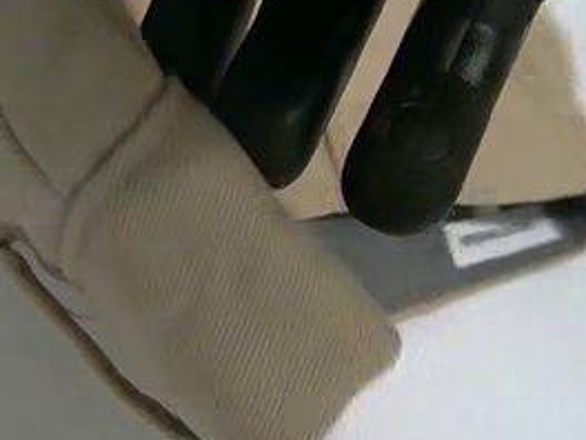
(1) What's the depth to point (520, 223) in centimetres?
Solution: 38.9
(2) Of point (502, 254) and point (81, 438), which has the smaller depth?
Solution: point (81, 438)
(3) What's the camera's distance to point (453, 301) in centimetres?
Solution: 32.9
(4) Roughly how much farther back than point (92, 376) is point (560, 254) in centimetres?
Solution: 17.7
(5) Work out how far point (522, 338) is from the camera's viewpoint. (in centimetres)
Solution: 35.0
